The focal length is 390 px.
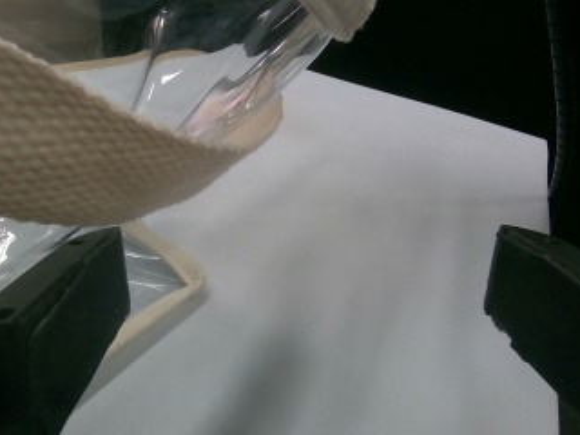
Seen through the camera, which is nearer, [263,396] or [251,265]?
[263,396]

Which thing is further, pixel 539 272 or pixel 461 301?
pixel 461 301

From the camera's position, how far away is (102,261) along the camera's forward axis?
0.256 ft

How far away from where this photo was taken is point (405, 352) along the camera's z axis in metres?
0.192

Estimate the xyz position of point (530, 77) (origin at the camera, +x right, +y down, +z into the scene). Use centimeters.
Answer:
(35.8, -21.0, 60.9)

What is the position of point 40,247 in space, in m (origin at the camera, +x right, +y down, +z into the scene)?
(-0.129, 0.015, 0.194)

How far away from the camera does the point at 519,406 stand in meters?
0.179

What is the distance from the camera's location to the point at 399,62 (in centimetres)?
69.3

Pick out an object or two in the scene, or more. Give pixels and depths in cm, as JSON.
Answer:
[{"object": "woven strap", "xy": [17, 136], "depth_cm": 5.1}]

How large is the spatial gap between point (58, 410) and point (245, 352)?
111 mm

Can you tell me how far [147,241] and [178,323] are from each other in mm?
50

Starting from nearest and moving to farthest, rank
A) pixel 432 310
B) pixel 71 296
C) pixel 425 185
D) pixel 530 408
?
pixel 71 296 < pixel 530 408 < pixel 432 310 < pixel 425 185

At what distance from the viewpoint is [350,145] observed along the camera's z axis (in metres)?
0.393

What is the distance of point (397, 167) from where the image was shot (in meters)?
0.373

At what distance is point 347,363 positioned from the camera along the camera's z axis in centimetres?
17.9

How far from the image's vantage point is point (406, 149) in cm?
41.6

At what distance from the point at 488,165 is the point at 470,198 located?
102 millimetres

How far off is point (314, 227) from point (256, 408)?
0.440 ft
